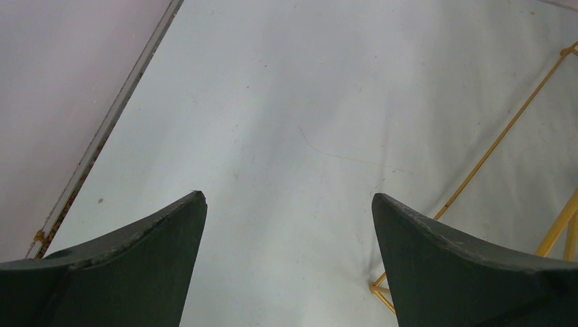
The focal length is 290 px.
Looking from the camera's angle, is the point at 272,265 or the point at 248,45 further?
the point at 248,45

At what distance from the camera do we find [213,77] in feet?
1.34

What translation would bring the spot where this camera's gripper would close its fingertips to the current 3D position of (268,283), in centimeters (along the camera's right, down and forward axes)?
(-2.3, 11.8, 18.3)

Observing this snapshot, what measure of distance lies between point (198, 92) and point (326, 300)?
1.016 ft

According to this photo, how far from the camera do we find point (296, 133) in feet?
1.28

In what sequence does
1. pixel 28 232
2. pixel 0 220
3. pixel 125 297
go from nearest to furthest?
pixel 125 297 < pixel 0 220 < pixel 28 232

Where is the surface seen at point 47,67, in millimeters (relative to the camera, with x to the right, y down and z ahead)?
(-264, -104, 314)

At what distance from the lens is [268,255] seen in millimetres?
342

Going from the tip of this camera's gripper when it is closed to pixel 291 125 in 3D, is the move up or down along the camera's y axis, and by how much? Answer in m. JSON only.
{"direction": "up", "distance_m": 0.070}

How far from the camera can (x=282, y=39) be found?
1.436 feet

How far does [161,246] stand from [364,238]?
0.30 meters

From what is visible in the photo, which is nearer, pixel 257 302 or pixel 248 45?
pixel 257 302

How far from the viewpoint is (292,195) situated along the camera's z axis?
36.6 cm

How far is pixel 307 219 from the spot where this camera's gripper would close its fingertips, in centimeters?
21.6

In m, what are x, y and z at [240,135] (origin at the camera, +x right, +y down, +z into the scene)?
(-0.067, -0.037, 0.384)

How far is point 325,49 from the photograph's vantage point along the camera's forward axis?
1.439 ft

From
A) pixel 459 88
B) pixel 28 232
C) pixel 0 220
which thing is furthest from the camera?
pixel 459 88

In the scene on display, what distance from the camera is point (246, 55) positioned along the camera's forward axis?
1.390 ft

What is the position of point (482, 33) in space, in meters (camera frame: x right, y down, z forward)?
(0.314, -0.215, 0.477)

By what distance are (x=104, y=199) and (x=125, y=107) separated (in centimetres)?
12.3

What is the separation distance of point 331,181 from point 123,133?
0.894ft

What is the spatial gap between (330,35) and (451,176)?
0.27m

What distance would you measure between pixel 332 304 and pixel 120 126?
34.1 centimetres

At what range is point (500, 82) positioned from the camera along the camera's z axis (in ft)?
1.47

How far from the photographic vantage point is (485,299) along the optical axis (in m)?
0.06

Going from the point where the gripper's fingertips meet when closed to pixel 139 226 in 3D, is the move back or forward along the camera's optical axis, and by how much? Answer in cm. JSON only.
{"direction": "back", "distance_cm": 5.1}

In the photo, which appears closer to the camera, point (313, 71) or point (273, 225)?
point (273, 225)
